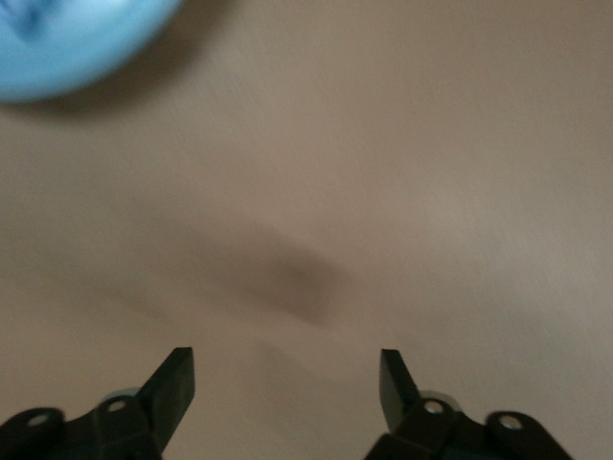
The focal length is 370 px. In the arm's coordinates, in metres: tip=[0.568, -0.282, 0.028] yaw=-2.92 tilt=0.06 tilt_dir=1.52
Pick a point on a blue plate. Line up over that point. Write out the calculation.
Blue plate: pixel (60, 45)
Spot straight below the gripper: (291, 342)
Gap right in the picture ≈ -0.098 m
Gap up in the picture ≈ 0.146 m
Picture right, in the arm's axes = (cos(yaw), sin(yaw)) = (cos(-2.92), sin(-2.92)) = (-0.976, -0.220)
Picture up, in the arm's axes = (-sin(yaw), cos(yaw)) = (0.220, -0.976)
Move = gap right · picture right + gap up · picture up = -0.098 · (-0.976, -0.220) + 0.146 · (0.220, -0.976) = (0.128, -0.121) m
Goal = tip + move = (0.568, -0.282) + (0.128, -0.121) = (0.696, -0.403) m
Length of the move = √(0.128² + (-0.121)²) = 0.176 m
Lined up to begin with (within 0.02 m)? 0.176 ≥ 0.02, so no
